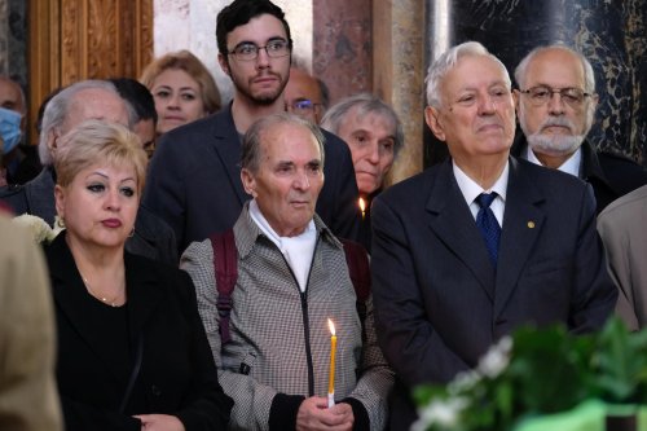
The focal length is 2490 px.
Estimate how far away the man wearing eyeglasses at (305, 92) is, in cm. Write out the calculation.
Endpoints: (293, 66), (319, 125)
Real size: about 31.0 cm
Size in pixels = sqrt((319 - 293)^2 + (125 - 66)^2) = 64 px
Distance from the camera = focal length * real size / size in pixels = 2490 * 31.0 / 64 = 1206.1 cm
